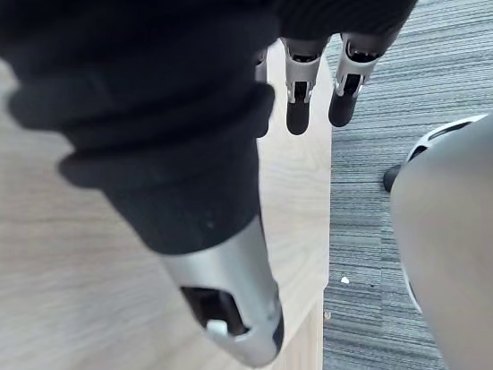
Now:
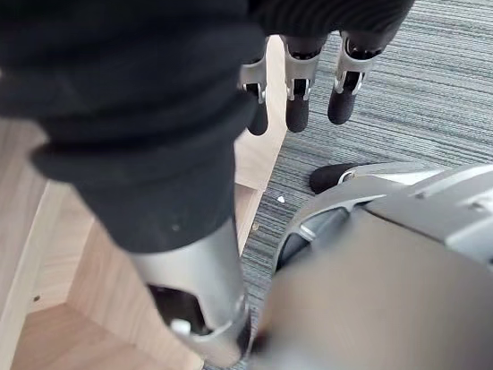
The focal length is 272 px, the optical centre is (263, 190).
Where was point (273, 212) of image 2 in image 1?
[341, 296]
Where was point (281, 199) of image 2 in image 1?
[345, 280]
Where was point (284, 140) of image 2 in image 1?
[327, 218]
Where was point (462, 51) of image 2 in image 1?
[482, 83]
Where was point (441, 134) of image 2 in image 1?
hidden
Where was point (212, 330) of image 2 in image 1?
on the gripper
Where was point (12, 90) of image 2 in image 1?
on the gripper
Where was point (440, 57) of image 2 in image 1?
[461, 95]
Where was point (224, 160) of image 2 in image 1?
on the gripper
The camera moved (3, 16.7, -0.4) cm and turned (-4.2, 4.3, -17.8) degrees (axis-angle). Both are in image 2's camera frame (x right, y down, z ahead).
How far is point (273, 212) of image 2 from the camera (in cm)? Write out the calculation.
In image 1: (341, 296)
Lens distortion: small
With the camera's turn undone = (341, 296) rotated by (4.2, -4.3, 17.8) degrees = (286, 287)
Shift in y = 287 − 212 = 75 px
Pixels from centre = 287 − 190 = 97 px
Depth = (focal length × move down − pixels from centre × move ahead) ÷ shift = (272 × 16.7 − 97 × (-0.4)) ÷ 75 = (4542.4 − (-38.8)) ÷ 75 = 4581.2 ÷ 75 = 61.1 cm
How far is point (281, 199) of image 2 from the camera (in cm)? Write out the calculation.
In image 1: (345, 280)
Lens distortion: small
With the camera's turn undone = (345, 280) rotated by (4.2, -4.3, 17.8) degrees = (295, 274)
Shift in y = 274 − 199 = 75 px
Pixels from centre = 274 − 190 = 84 px
Depth = (focal length × move down − pixels from centre × move ahead) ÷ shift = (272 × 16.7 − 84 × (-0.4)) ÷ 75 = (4542.4 − (-33.6)) ÷ 75 = 4576 ÷ 75 = 61.0 cm
